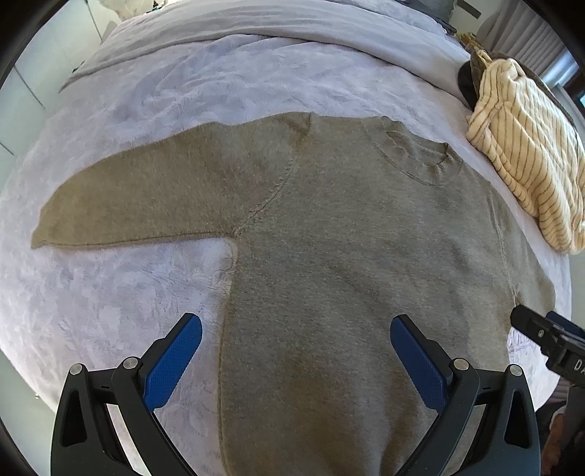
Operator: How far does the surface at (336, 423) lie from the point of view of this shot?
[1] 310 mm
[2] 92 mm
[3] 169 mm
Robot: [3]
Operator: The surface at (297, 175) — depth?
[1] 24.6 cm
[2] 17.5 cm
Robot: [1]
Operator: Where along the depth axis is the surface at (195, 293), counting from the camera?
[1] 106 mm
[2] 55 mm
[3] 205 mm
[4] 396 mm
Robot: [3]
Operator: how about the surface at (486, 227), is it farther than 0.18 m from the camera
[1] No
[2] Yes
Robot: [2]
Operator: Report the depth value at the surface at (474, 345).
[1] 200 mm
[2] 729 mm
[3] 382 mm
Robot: [1]
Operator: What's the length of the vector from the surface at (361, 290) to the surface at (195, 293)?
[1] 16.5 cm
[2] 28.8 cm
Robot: [1]
